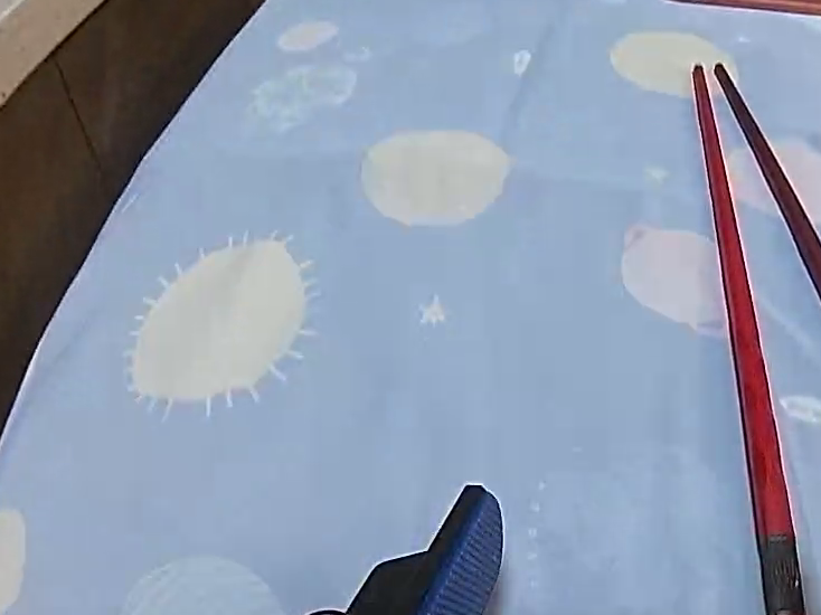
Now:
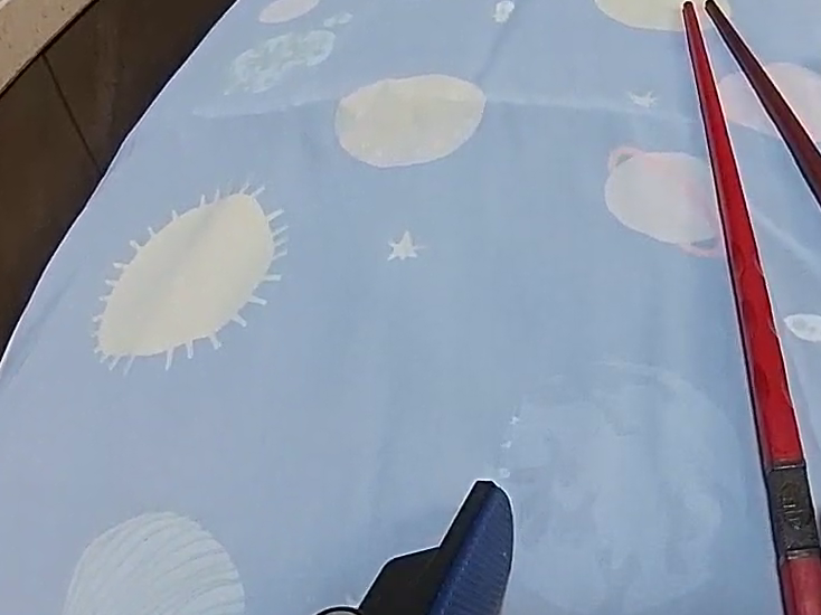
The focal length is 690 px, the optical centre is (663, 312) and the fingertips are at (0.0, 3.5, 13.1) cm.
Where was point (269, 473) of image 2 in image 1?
[313, 525]
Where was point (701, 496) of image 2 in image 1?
[705, 561]
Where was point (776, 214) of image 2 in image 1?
[776, 296]
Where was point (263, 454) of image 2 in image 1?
[307, 507]
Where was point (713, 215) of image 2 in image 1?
[718, 294]
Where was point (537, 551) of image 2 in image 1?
[561, 601]
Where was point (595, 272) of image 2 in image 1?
[612, 348]
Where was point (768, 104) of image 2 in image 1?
[772, 181]
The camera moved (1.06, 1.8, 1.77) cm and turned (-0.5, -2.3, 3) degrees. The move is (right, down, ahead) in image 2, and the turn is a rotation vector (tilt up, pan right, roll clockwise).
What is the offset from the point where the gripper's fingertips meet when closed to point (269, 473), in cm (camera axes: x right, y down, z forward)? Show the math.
In image 1: (313, 525)
Lens distortion: too large to triangulate
Estimated depth: about 12.4 cm
Right of the camera: about -8.2 cm
Down from the camera: about 3.4 cm
From the fingertips = (right, down, depth) - fingertips = (-8.2, 3.4, 12.4) - (0.0, 3.5, 13.1) = (-8.2, -0.1, -0.7) cm
Between the fingers? no
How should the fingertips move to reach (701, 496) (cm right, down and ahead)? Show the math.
In image 1: (705, 561)
Lens distortion: too large to triangulate
Estimated depth: about 12.7 cm
Right of the camera = (x - centre x) * depth / focal length = (701 - 663) * 12.7 / 690 = 0.7 cm
Down from the camera = (y - centre y) * depth / focal length = (496 - 312) * 12.7 / 690 = 3.4 cm
From the fingertips = (right, down, depth) - fingertips = (0.7, 3.4, 12.7) - (0.0, 3.5, 13.1) = (0.7, -0.1, -0.4) cm
Between the fingers? yes
